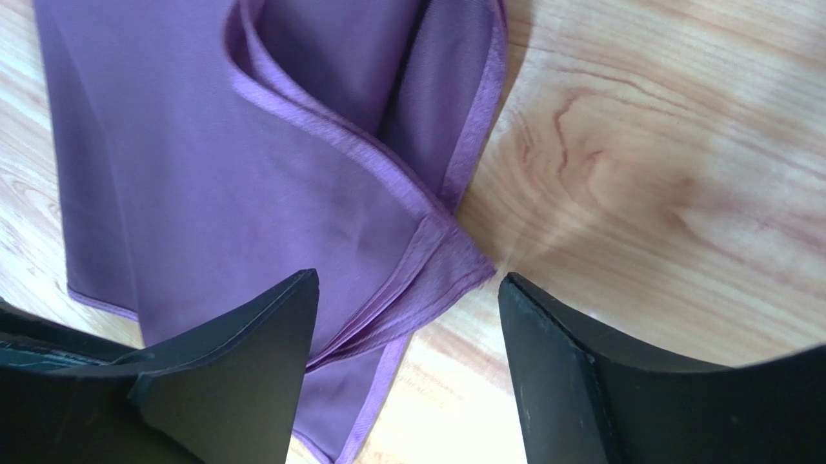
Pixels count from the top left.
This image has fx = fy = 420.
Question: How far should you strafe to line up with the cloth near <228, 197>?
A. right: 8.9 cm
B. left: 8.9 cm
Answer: B

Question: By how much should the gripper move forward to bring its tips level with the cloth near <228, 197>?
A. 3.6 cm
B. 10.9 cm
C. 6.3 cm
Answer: C

